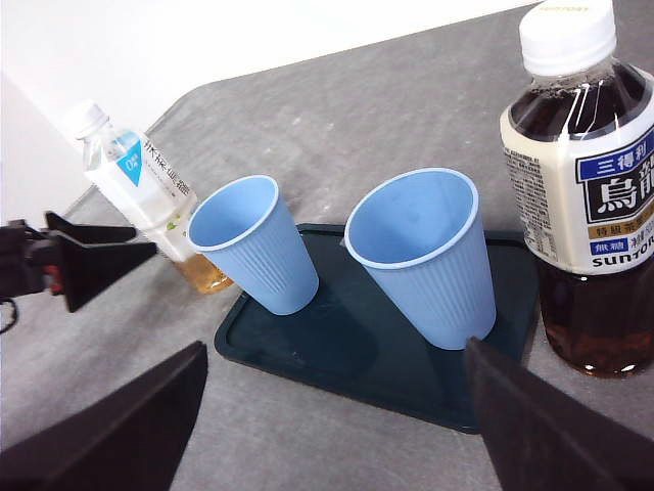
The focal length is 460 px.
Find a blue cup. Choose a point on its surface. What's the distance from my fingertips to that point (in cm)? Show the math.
Where the fingertips would meet: at (338, 354), depth: about 12.3 cm
Blue cup: at (414, 232), depth: about 32.3 cm
Forward = object depth - fingertip depth = 32.3 - 12.3 = 20.0 cm
Right of the fingertips: about 5.5 cm
Down from the fingertips: about -3.8 cm
Total distance = sqrt(forward^2 + right^2 + down^2) = sqrt(20.0^2 + 5.5^2 + (-3.8)^2) = 21.1 cm
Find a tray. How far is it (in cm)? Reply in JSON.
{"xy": [348, 345], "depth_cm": 36.0}
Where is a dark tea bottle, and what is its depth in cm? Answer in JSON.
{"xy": [577, 133], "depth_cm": 17.1}
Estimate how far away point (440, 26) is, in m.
0.68
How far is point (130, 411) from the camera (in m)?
0.09
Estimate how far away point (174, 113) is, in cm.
92.3
